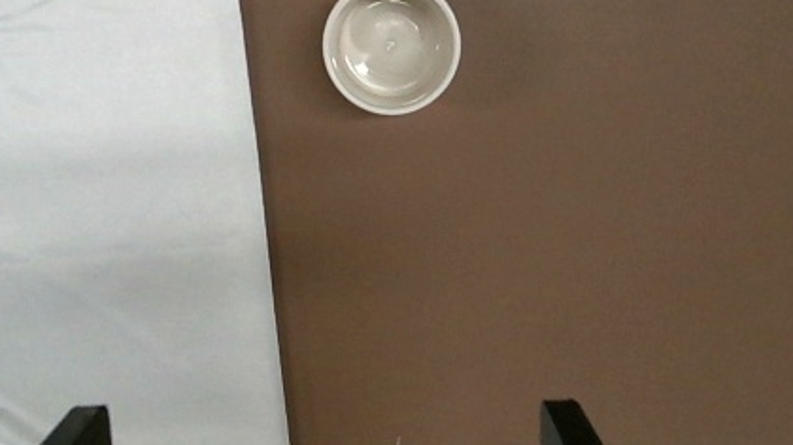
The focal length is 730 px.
Prompt: Relative to the gripper's current aim, how far over and up or down is the cup at (391, 40)?
Options: left by 3 cm, up by 10 cm | right by 3 cm, up by 10 cm | right by 3 cm, down by 10 cm | left by 3 cm, down by 10 cm
Response: right by 3 cm, up by 10 cm

Prompt: how far away is the cup at (391, 40) from the camera in this shot
Options: 58 cm | 30 cm
Response: 58 cm

